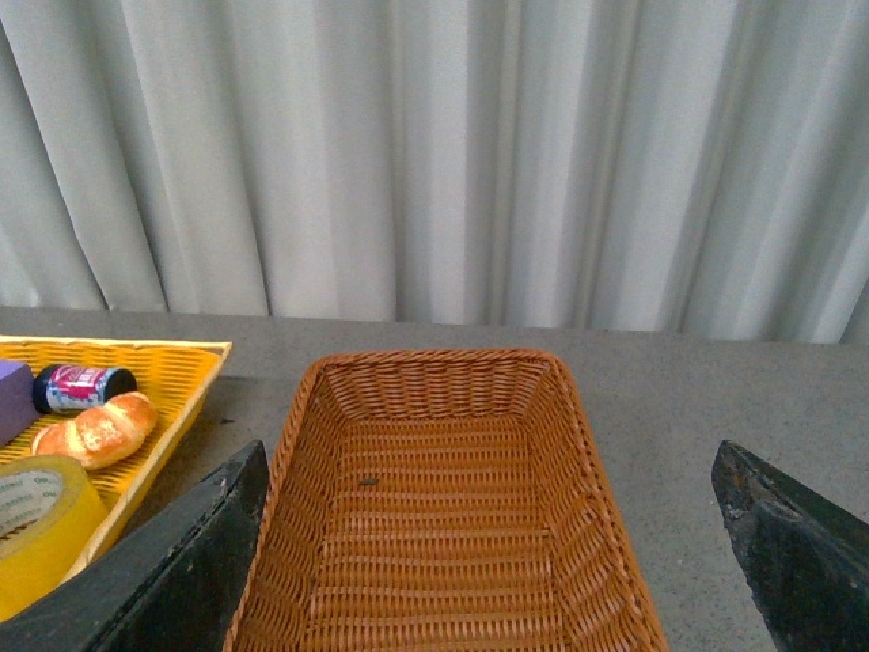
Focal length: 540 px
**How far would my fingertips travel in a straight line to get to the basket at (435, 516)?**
approx. 0.338 meters

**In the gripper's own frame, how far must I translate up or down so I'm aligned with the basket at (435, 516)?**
down: 0.262 meters

